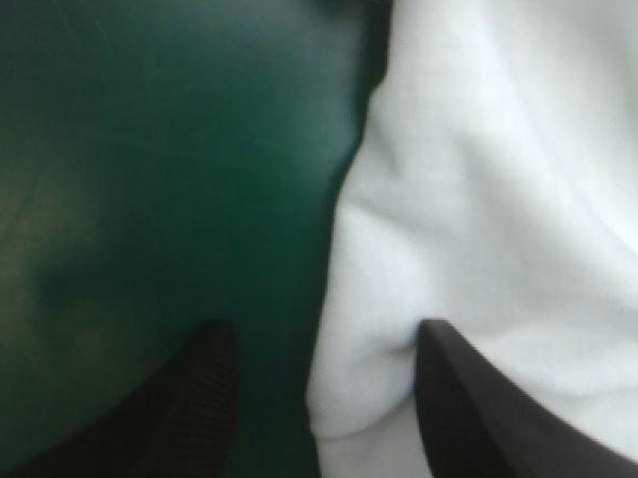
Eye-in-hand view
Estimate how far pixel [422, 127] lies from pixel [351, 319] in the physical scene. No need to be exact. Write numbers in words.
=> Four centimetres.
Quick one: depth of pixel [194, 72]? No need to be exact. Write numbers in words.
=> Ten centimetres.
From the camera's viewpoint, is pixel [349, 430] closer in than pixel [422, 127]? True or false?
=> False.
How much distance separates the camera from pixel [351, 319]? No need to be exact. Write numbers in words.
=> Eleven centimetres.
In this picture, how far from the camera is pixel [632, 159]? No need to be exact. Write numbers in words.
=> Twelve centimetres.
